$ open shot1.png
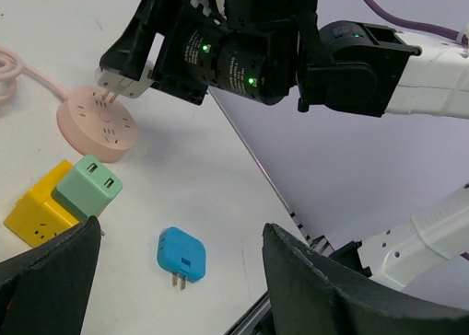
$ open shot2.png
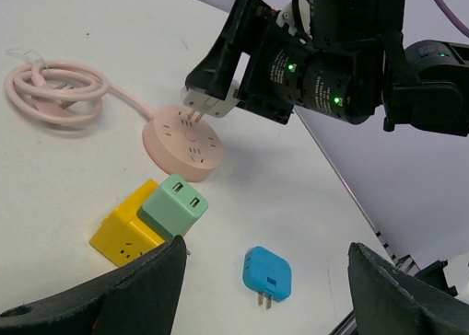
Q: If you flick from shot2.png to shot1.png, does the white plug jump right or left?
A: left
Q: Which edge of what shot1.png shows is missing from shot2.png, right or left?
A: right
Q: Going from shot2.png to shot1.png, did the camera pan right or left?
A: right
